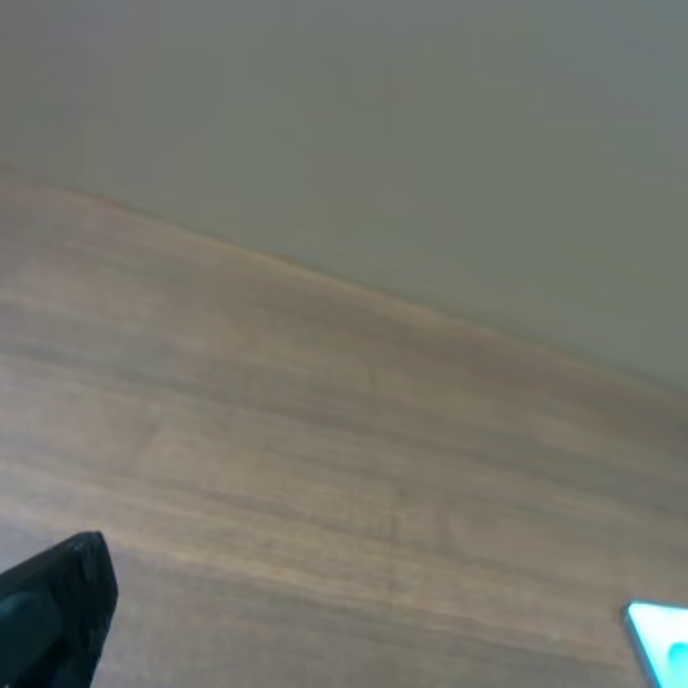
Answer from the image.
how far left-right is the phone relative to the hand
16.5 centimeters to the right
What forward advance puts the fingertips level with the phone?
19.7 centimeters
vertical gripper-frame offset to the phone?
27.2 centimeters down
